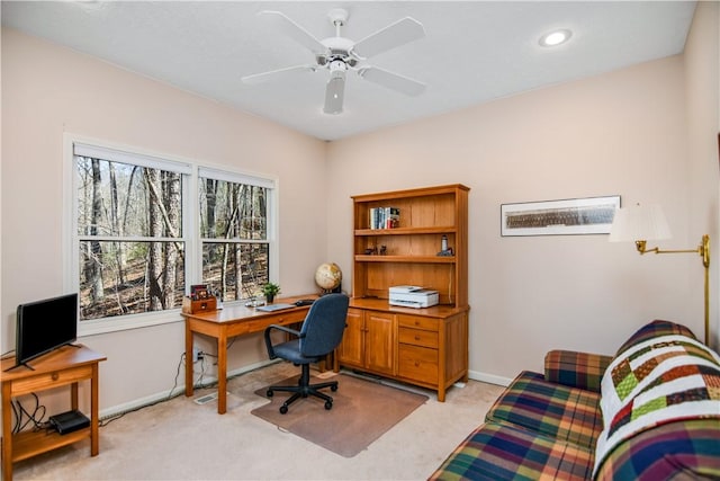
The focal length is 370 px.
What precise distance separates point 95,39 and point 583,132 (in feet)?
12.4

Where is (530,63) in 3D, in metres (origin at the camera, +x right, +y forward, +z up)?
(1.33, 2.86, 1.38)

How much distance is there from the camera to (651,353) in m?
1.74

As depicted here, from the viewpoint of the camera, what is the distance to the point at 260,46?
103 inches

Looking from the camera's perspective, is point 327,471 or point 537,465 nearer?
point 537,465

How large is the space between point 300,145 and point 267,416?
3.05m

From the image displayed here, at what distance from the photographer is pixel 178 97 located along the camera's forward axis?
329 cm

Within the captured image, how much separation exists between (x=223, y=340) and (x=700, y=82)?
3690 millimetres

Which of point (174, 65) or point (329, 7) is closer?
point (329, 7)

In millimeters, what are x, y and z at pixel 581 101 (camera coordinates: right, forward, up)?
(1873, 3105, 1172)

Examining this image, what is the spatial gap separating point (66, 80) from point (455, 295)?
3652mm

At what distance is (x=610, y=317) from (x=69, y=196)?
4.24m

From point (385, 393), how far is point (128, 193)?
2.83 meters

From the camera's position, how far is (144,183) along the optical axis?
318 centimetres

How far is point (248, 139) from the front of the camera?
392 centimetres

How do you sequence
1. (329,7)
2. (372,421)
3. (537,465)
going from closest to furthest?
(537,465)
(329,7)
(372,421)

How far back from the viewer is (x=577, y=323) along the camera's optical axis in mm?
3100

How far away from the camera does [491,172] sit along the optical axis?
3594mm

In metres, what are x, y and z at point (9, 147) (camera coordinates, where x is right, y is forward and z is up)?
(-2.29, 2.40, 0.61)

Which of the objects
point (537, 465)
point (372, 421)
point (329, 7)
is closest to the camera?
point (537, 465)

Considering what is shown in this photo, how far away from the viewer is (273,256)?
4211 millimetres

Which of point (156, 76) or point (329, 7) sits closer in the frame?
point (329, 7)

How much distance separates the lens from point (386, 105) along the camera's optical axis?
367 cm
